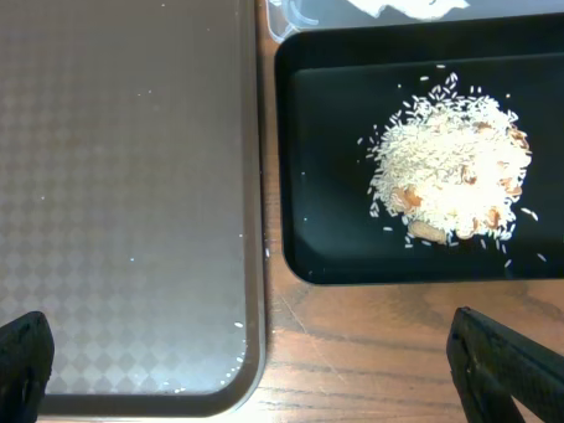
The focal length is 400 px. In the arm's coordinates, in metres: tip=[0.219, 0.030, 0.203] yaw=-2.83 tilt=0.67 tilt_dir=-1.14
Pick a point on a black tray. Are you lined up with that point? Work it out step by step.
Black tray: at (558, 58)
Going straight down, the gripper lands at: (269, 310)
Offset right in the image ≈ 0.233 m
Offset up in the image ≈ 0.194 m
Image right, in the arm's axes = (cos(yaw), sin(yaw)) = (cos(-2.83), sin(-2.83)) = (-0.952, -0.307)
Image up, in the arm's axes = (-sin(yaw), cos(yaw)) = (0.307, -0.952)
Move = offset right × image right + offset up × image up = 0.233 × (-0.952, -0.307) + 0.194 × (0.307, -0.952) = (-0.162, -0.256) m
Goal = tip + move = (0.219, 0.030) + (-0.162, -0.256) = (0.057, -0.226) m
Length of the move = √((-0.162)² + (-0.256)²) = 0.303 m
Lined up (within 0.02 m)? 0.303 ≥ 0.02, so no
